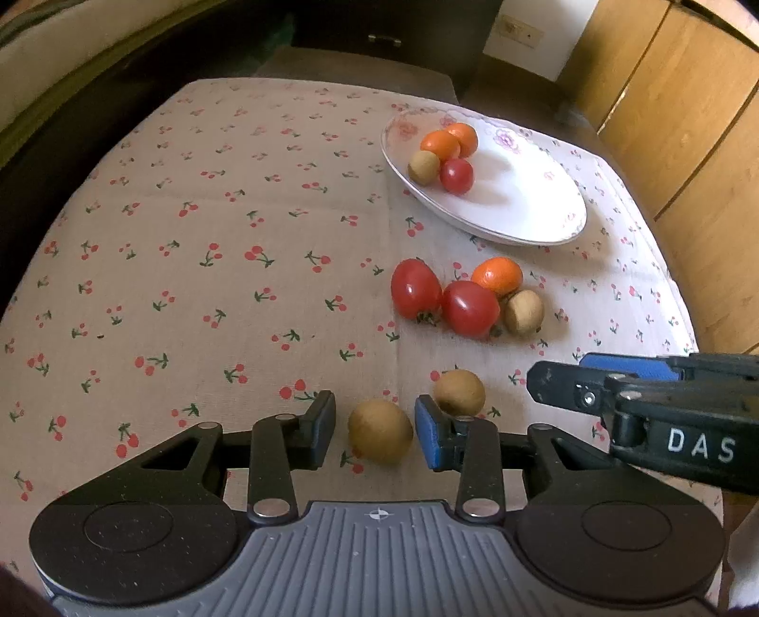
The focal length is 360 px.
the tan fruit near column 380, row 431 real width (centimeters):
3
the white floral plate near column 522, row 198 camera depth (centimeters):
29
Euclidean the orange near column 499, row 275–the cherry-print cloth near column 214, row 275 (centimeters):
17
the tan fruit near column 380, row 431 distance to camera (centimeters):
14
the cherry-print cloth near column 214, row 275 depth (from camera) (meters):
0.19
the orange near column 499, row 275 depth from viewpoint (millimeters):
208
